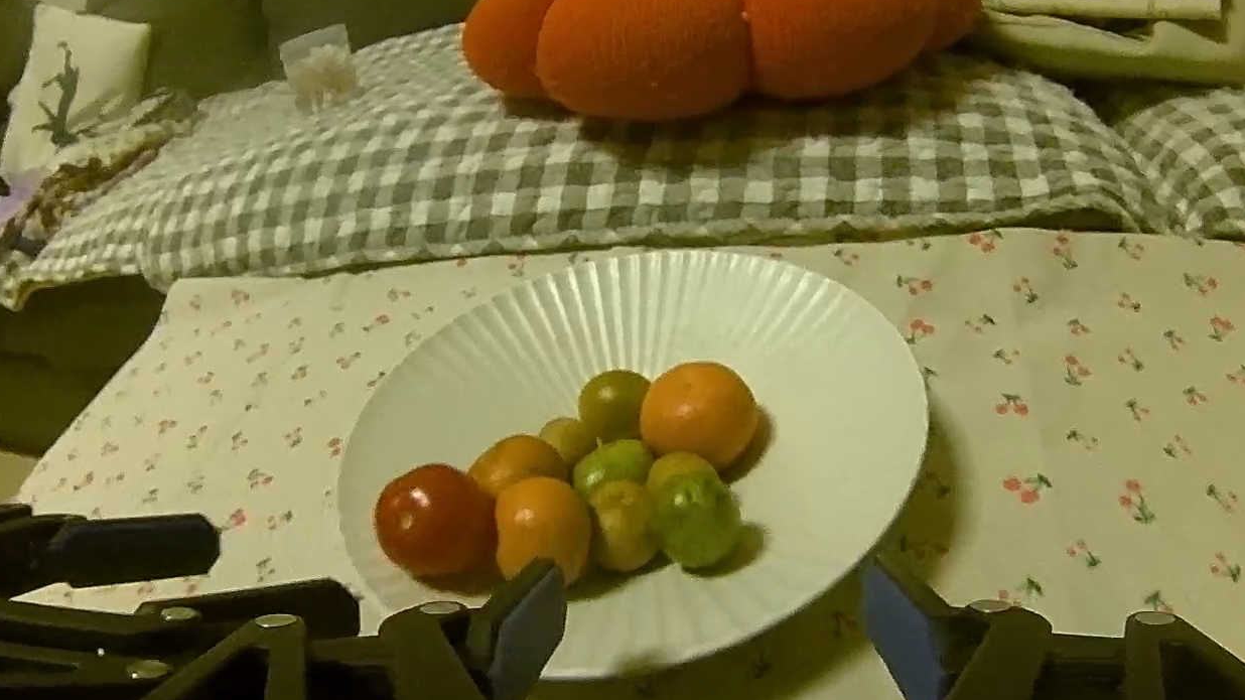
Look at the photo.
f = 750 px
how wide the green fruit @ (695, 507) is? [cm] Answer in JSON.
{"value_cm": 2.6}
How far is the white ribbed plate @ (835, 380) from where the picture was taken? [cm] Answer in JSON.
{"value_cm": 27.5}
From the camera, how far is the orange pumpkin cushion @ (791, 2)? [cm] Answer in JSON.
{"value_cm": 37.0}
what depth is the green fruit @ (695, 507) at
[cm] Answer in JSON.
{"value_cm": 21.9}
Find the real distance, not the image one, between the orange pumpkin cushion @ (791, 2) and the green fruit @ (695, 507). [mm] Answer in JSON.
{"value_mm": 292}
